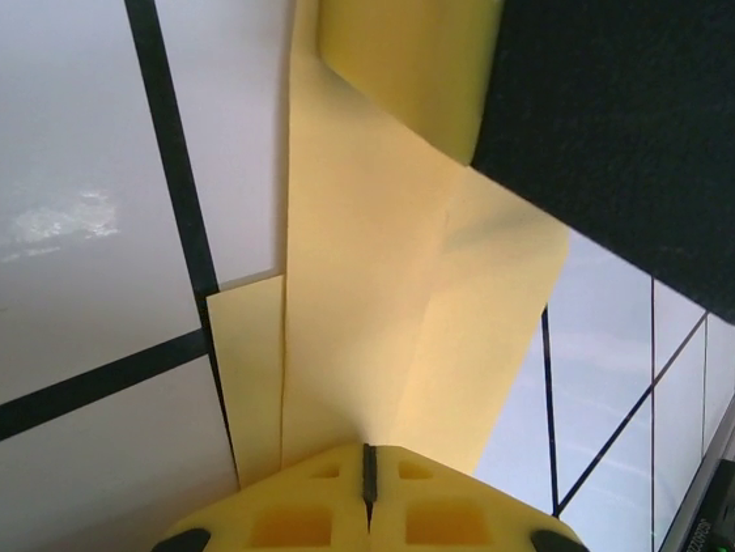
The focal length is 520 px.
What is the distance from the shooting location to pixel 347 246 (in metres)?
0.090

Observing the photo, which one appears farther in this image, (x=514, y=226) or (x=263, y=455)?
(x=514, y=226)

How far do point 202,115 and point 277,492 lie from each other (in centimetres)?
5.4

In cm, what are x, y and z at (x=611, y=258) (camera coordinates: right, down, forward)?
(8.6, -0.6, 18.4)

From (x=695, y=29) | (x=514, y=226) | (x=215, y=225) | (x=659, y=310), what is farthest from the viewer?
(x=659, y=310)

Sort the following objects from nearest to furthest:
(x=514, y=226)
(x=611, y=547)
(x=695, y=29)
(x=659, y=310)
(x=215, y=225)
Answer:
(x=695, y=29) < (x=215, y=225) < (x=514, y=226) < (x=611, y=547) < (x=659, y=310)

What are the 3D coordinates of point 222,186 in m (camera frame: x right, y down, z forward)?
(-0.021, -0.013, 0.073)

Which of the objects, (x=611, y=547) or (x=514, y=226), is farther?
(x=611, y=547)

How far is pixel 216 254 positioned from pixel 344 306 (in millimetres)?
26

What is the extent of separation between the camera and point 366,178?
0.091 meters

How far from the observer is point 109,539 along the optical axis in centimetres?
6.5

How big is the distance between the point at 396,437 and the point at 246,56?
7.4cm

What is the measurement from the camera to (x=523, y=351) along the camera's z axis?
13.8 centimetres

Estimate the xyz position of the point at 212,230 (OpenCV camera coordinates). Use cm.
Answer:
(-2.2, -0.6, 7.3)

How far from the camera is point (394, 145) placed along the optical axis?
0.312 feet

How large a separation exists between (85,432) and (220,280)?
0.026 m

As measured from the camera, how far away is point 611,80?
5.0 cm

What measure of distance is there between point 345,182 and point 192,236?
0.029 meters

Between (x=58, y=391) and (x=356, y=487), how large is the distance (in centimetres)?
4.1

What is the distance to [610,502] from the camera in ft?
0.668

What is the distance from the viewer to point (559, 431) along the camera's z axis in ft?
0.535

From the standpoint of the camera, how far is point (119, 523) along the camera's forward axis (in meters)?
0.066
